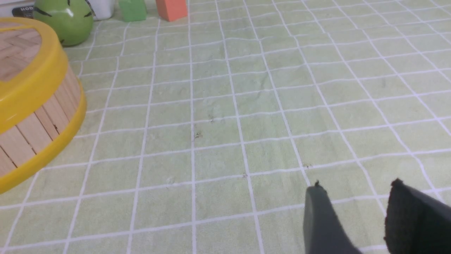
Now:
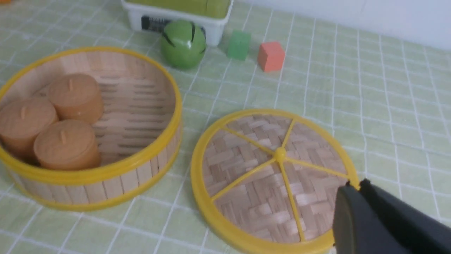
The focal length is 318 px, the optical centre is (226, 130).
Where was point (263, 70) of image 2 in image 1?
[167, 21]
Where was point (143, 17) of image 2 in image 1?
[14, 9]
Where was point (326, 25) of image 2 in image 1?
out of view
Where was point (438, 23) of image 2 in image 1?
out of view
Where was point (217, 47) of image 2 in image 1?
[111, 18]
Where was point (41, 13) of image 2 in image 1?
out of view
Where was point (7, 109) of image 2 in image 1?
out of view
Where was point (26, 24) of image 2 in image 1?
out of view
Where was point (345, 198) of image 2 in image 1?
on the gripper
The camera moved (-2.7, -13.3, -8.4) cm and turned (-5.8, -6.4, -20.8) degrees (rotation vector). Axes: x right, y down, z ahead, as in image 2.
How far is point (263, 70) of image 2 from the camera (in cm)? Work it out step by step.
In image 1: (167, 21)
Lens distortion: small
With the camera's turn undone = (167, 21) rotated by (5.8, 6.4, 20.8) degrees = (250, -23)
Disparity in y = -23 - 70 = -93 px
Pixels from centre = -23 - 130 = -153 px
Depth = (focal length · move down - pixels from centre · move ahead) / disparity = (318 · (-13.3) - (-153) · (-8.4)) / (-93) = (-4229.4 - 1285.2) / (-93) = -5514.6 / (-93) = 59.3 cm
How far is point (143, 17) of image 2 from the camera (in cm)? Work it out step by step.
In image 1: (14, 9)
Lens distortion: small
With the camera's turn undone = (14, 9) rotated by (5.8, 6.4, 20.8) degrees = (112, -83)
Disparity in y = -83 - 17 = -100 px
Pixels from centre = -83 - 130 = -213 px
Depth = (focal length · move down - pixels from centre · move ahead) / disparity = (318 · (-13.3) - (-213) · (-8.4)) / (-100) = (-4229.4 - 1789.2) / (-100) = -6018.6 / (-100) = 60.2 cm
